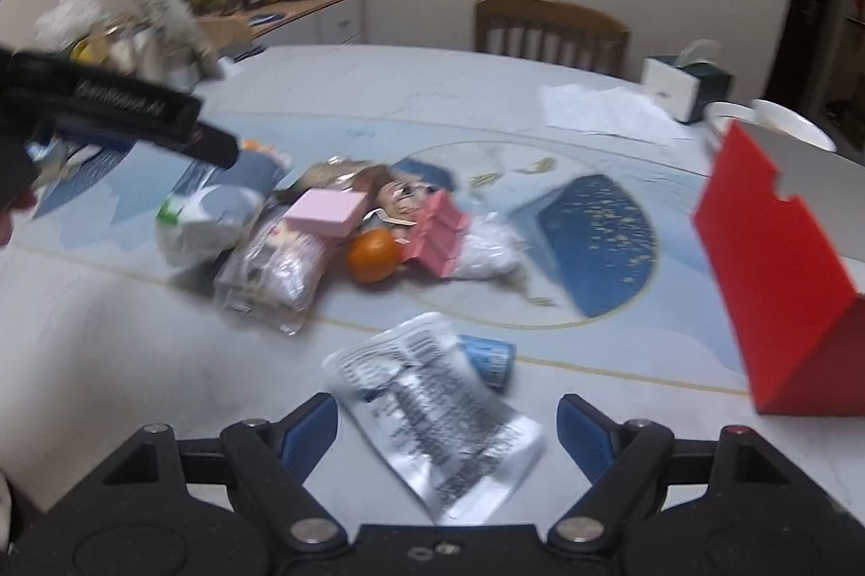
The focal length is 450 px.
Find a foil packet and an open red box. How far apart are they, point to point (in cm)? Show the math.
Foil packet: pixel (441, 415), depth ≈ 20.7 cm
Open red box: pixel (810, 270), depth ≈ 19.0 cm
Difference across the image ≈ 21.5 cm
Depth difference = 20.7 - 19.0 = 1.7 cm
Straight-line distance = sqrt(difference across the image^2 + depth difference^2) = sqrt(21.5^2 + 1.7^2) = 21.6 cm
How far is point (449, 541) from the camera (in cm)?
5.5
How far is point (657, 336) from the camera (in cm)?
27.6
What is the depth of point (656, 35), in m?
1.061
